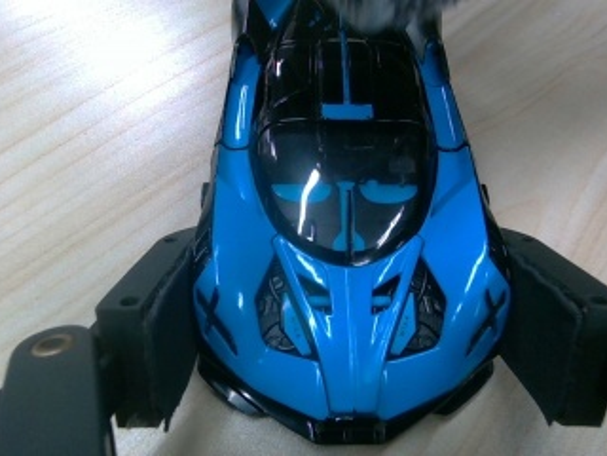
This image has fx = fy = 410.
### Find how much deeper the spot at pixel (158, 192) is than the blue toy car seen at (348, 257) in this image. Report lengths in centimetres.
4.6 cm.

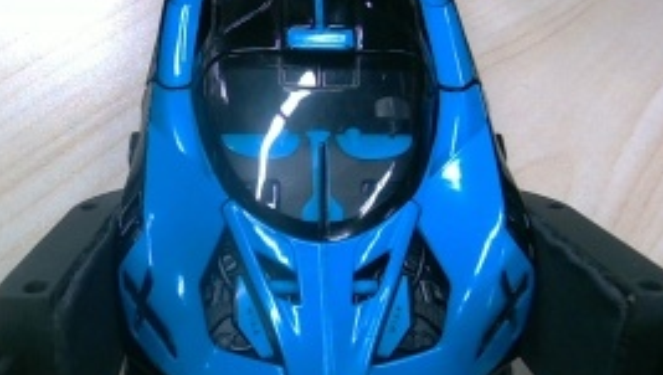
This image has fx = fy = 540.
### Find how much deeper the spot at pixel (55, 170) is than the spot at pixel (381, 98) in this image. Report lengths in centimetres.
2.7 cm.

